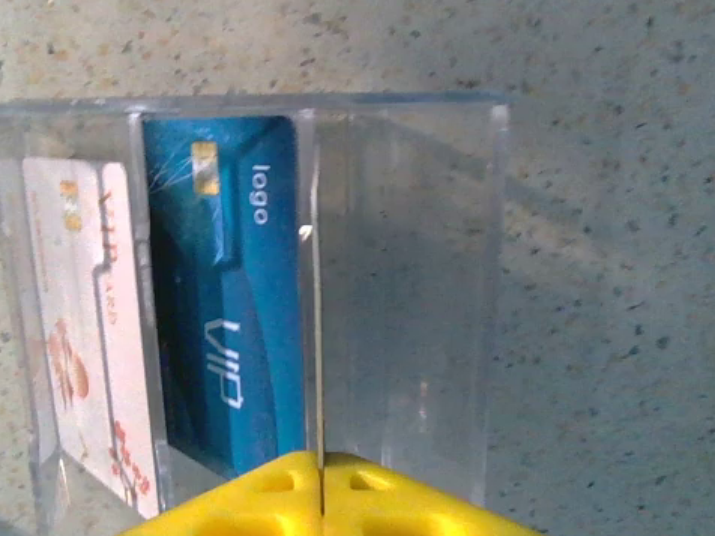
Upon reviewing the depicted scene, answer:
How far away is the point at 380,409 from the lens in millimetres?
177

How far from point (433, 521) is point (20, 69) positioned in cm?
15.2

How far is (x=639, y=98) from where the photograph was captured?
6.50 inches

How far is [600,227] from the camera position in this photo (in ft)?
0.57

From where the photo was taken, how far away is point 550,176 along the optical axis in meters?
0.17

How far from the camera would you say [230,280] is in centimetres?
11.6

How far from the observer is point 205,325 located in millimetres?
121

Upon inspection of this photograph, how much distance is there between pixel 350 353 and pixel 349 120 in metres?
0.07

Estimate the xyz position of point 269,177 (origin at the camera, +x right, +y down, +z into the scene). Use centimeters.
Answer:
(-1.6, -1.6, 10.6)

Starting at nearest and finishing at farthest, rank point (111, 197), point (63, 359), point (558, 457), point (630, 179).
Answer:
point (111, 197)
point (63, 359)
point (630, 179)
point (558, 457)

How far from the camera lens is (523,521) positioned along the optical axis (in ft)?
0.64

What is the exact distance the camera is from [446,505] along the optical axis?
7.3 centimetres

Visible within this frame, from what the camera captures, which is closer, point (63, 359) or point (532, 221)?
point (63, 359)

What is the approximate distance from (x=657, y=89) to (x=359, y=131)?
82 millimetres

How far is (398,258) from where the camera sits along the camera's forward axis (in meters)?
0.17

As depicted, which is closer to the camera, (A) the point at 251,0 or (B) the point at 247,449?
(B) the point at 247,449

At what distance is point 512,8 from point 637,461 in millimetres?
144

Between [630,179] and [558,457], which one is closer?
[630,179]

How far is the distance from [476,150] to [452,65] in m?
0.02

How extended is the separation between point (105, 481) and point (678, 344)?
0.551 feet

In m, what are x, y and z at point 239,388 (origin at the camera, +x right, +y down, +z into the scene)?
(-0.025, 0.025, 0.123)

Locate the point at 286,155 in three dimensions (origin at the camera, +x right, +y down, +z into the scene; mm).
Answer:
(-13, -20, 104)

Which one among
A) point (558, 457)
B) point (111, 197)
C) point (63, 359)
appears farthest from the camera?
point (558, 457)
